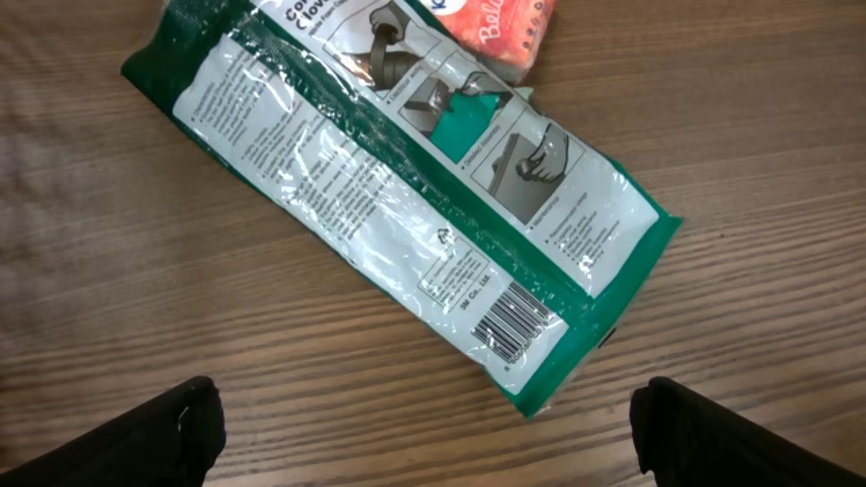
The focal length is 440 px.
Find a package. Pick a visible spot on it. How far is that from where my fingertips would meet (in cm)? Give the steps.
Where the fingertips would meet: at (430, 400), depth ~ 9.5 cm
Package: at (501, 227), depth ~ 22.5 cm
Forward = object depth - fingertip depth = 22.5 - 9.5 = 13.0 cm
Right of the fingertips ~ 3.5 cm
Down from the fingertips ~ -4.2 cm
Total distance = sqrt(forward**2 + right**2 + down**2) = sqrt(13.0**2 + 3.5**2 + (-4.2)**2) = 14.1 cm
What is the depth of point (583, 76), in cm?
28.1
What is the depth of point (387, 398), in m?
0.25
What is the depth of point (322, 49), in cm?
21.2
